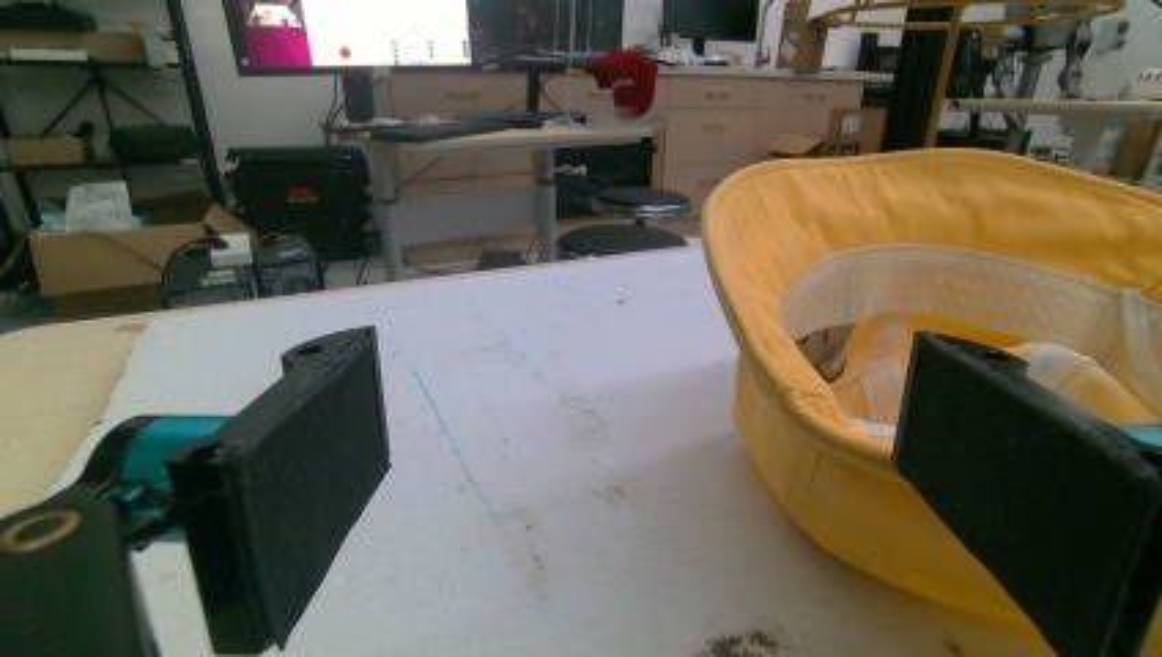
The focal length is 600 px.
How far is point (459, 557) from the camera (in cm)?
18.3
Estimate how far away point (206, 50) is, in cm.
244.5
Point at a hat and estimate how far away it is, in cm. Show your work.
Pixel: (623, 69)
Opposite edges: (610, 53), (651, 104)
Span in the image = √((651 - 610)² + (104 - 53)²) = 65 px
Physical span ≈ 18.5 cm
Distance from the camera = focal length × physical span / span in the image = 600 × 18.5 / 65 = 170.8 cm
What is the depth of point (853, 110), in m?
2.879
